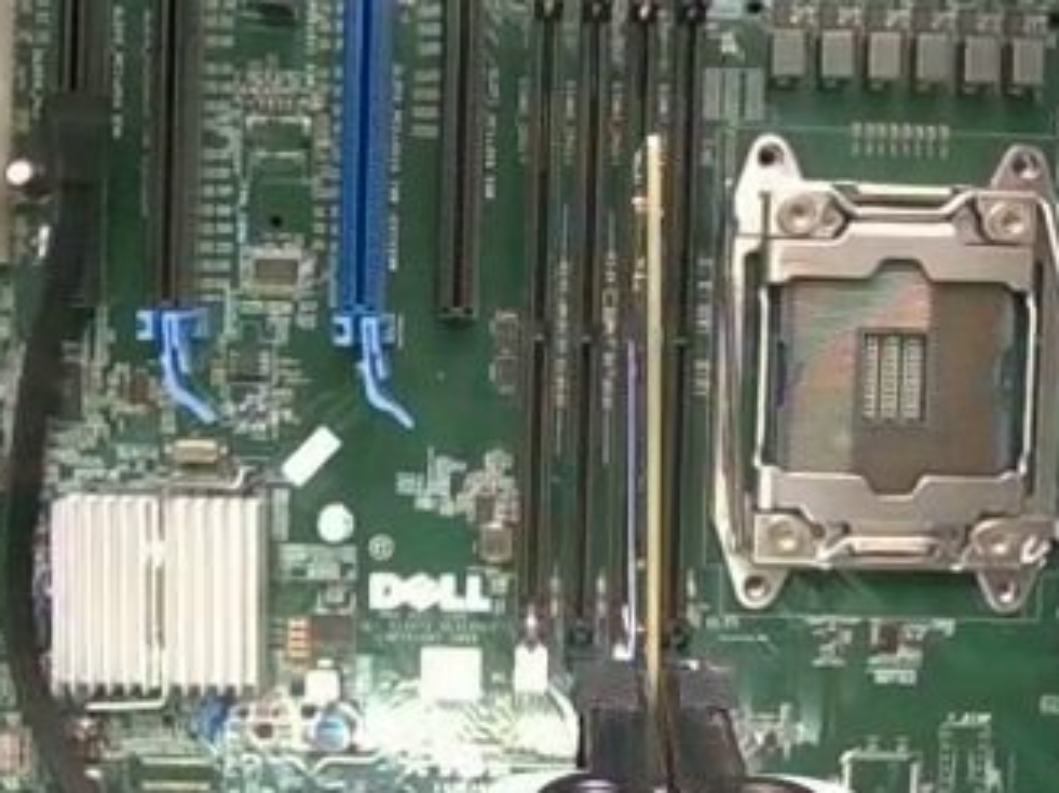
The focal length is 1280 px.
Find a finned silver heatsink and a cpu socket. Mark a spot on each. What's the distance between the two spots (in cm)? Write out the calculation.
Finned silver heatsink: at (157, 574), depth ~ 27.3 cm
Cpu socket: at (892, 338), depth ~ 27.7 cm
Offset across the image ~ 16.6 cm
Depth offset = 27.7 - 27.3 = 0.4 cm
Distance = sqrt(offset across the image**2 + depth offset**2) = sqrt(16.6**2 + 0.4**2) = 16.6 cm
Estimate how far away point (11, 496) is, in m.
0.270
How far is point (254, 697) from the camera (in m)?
0.278
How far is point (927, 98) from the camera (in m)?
0.278
